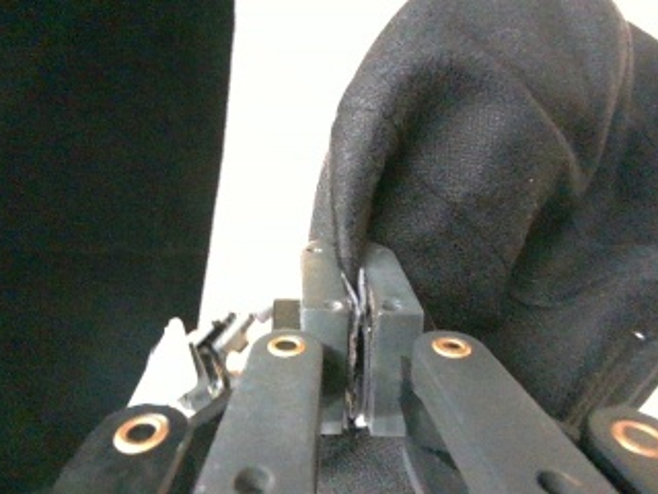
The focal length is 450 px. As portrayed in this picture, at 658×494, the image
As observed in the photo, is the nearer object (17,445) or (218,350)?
(218,350)

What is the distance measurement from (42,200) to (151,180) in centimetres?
25.1

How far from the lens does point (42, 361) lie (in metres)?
1.07

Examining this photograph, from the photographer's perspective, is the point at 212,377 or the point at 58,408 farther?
the point at 58,408

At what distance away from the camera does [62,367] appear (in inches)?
43.88

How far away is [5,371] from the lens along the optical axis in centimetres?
102.1

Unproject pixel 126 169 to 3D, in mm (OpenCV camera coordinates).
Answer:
(-499, -190, 1071)

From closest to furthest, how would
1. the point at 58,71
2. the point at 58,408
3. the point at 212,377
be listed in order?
the point at 212,377 < the point at 58,71 < the point at 58,408

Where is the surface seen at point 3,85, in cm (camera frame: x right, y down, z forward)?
(-66.3, -32.9, 86.5)

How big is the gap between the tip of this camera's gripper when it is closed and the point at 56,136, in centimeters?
106.6

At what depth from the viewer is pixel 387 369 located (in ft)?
0.27

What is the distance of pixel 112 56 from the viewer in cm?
97.6

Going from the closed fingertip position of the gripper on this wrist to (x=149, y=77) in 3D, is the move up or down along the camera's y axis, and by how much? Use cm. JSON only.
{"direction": "up", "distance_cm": 41.1}

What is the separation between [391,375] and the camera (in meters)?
0.08

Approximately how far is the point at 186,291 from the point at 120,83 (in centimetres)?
56.9

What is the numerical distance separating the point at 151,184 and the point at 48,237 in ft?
0.88

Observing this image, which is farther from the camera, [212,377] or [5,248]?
[5,248]

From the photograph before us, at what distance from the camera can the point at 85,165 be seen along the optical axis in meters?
1.01

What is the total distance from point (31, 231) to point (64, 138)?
0.734 ft

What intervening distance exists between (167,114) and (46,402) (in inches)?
31.57

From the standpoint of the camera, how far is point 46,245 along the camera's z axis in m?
1.00

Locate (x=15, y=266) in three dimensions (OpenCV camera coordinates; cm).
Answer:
(-71.5, 4.5, 97.4)

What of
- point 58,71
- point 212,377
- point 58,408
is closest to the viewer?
point 212,377

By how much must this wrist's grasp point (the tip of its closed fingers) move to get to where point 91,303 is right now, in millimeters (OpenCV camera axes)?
(-613, 139, 1000)

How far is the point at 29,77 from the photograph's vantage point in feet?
2.92

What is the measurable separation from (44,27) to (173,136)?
13.08 inches
